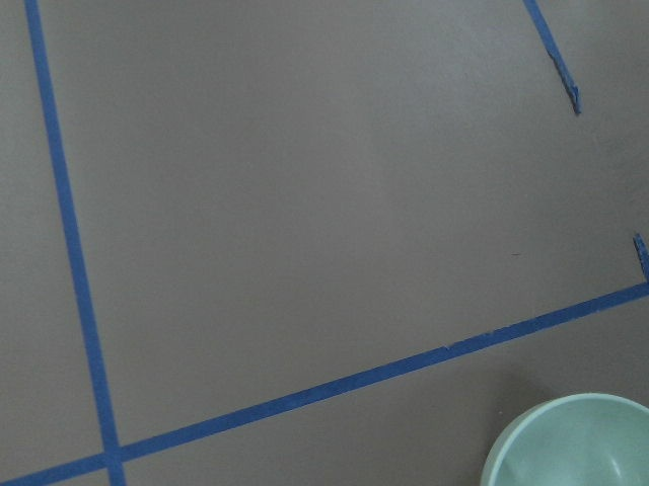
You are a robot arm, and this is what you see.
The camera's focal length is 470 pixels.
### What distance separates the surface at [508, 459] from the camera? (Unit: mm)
312 mm

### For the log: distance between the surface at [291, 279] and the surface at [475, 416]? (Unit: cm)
15.8 cm

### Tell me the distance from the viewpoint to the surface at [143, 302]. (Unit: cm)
32.9 cm

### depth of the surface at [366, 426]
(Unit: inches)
12.6 in

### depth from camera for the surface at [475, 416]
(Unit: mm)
324 mm

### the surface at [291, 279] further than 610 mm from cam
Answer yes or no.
No

